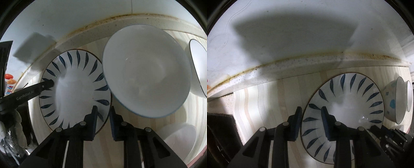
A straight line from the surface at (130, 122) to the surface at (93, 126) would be 7.2 centimetres long.
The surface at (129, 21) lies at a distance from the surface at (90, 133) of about 17.9 centimetres.
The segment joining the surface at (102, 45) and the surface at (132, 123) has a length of 15.7 centimetres.
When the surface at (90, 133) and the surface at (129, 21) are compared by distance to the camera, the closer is the surface at (90, 133).
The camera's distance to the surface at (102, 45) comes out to 14.4 centimetres.
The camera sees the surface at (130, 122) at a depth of 12.0 centimetres.
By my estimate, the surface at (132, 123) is 11.9 centimetres from the camera.
